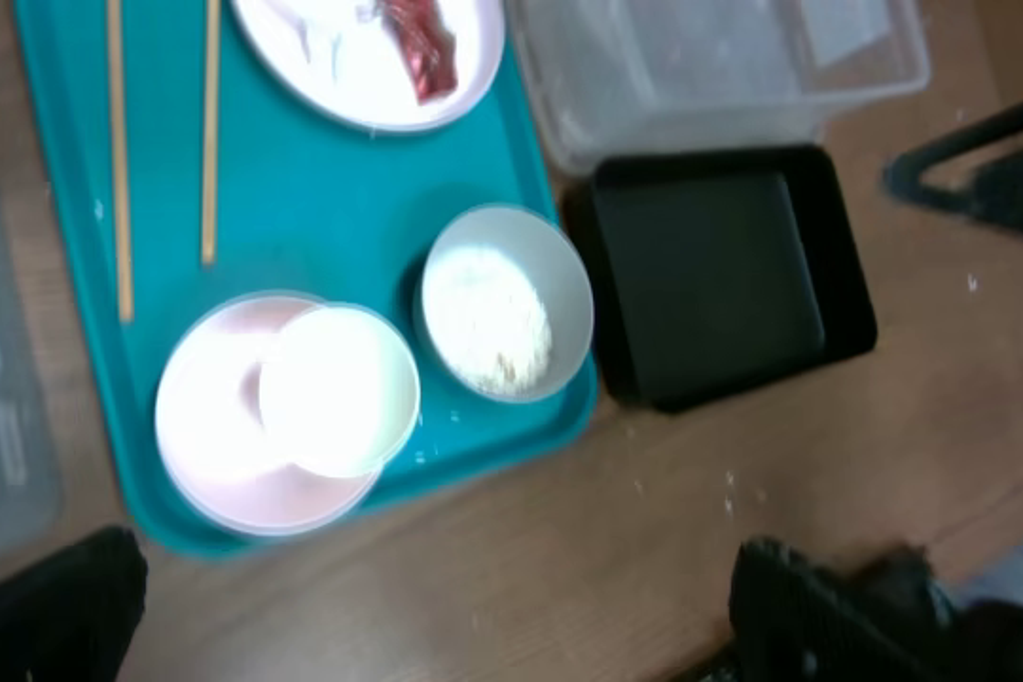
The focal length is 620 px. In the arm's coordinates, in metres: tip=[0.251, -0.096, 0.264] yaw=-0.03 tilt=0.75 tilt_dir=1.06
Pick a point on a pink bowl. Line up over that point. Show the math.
Pink bowl: at (251, 491)
Spot straight below the gripper: (247, 490)
Error right in the picture ≈ 0.002 m
Error up in the picture ≈ -0.001 m
Picture right, in the arm's axes = (cos(yaw), sin(yaw)) = (cos(-0.03), sin(-0.03)) = (1.000, -0.030)
Picture up, in the arm's axes = (-sin(yaw), cos(yaw)) = (0.030, 1.000)
Move = error right × picture right + error up × picture up = 0.002 × (1.000, -0.030) + (-0.001) × (0.030, 1.000) = (0.002, -0.001) m
New position = tip + move = (0.251, -0.096) + (0.002, -0.001) = (0.253, -0.097) m
Length of the move = √(0.002² + (-0.001)²) = 0.002 m
Already lined up (within 0.02 m)? 0.002 < 0.02, so yes
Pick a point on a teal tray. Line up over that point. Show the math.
Teal tray: at (343, 197)
Spot straight below the gripper: (247, 490)
Error right in the picture ≈ 0.051 m
Error up in the picture ≈ 0.179 m
Picture right, in the arm's axes = (cos(yaw), sin(yaw)) = (cos(-0.03), sin(-0.03)) = (1.000, -0.030)
Picture up, in the arm's axes = (-sin(yaw), cos(yaw)) = (0.030, 1.000)
Move = error right × picture right + error up × picture up = 0.051 × (1.000, -0.030) + 0.179 × (0.030, 1.000) = (0.056, 0.177) m
New position = tip + move = (0.251, -0.096) + (0.056, 0.177) = (0.307, 0.081) m
Length of the move = √(0.056² + 0.177²) = 0.186 m
Already lined up (within 0.02 m)? 0.186 ≥ 0.02, so no
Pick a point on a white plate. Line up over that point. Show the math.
White plate: at (351, 78)
Spot straight below the gripper: (247, 490)
Error right in the picture ≈ 0.049 m
Error up in the picture ≈ 0.257 m
Picture right, in the arm's axes = (cos(yaw), sin(yaw)) = (cos(-0.03), sin(-0.03)) = (1.000, -0.030)
Picture up, in the arm's axes = (-sin(yaw), cos(yaw)) = (0.030, 1.000)
Move = error right × picture right + error up × picture up = 0.049 × (1.000, -0.030) + 0.257 × (0.030, 1.000) = (0.057, 0.256) m
New position = tip + move = (0.251, -0.096) + (0.057, 0.256) = (0.308, 0.160) m
Length of the move = √(0.057² + 0.256²) = 0.262 m
Already lined up (within 0.02 m)? 0.262 ≥ 0.02, so no
